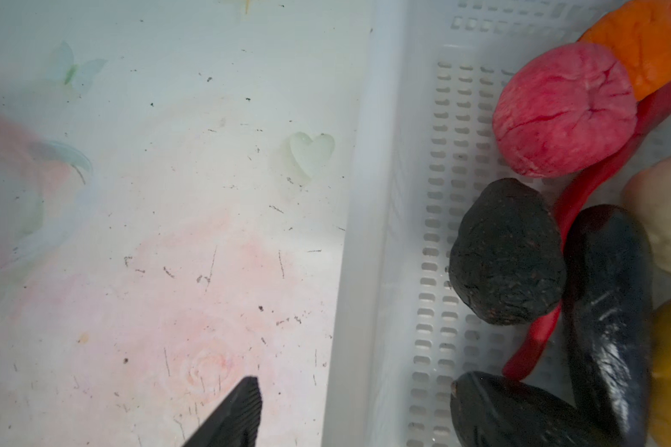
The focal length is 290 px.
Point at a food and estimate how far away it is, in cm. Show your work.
Location: (564, 120)
Edge pixels: (538, 56), (587, 166)
Span in pixels = sqrt((587 - 538)**2 + (166 - 56)**2) = 120 px
Real span ~ 6.1 cm
Distance from the camera = focal length * real span / span in pixels = 290 * 6.1 / 120 = 14.7 cm
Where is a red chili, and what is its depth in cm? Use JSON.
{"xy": [663, 100], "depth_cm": 16.5}
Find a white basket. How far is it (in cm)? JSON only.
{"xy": [467, 17], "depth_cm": 18.5}
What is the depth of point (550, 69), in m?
0.151
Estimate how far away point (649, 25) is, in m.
0.151
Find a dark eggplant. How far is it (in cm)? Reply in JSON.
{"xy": [609, 260], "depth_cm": 14.3}
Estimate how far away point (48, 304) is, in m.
0.198
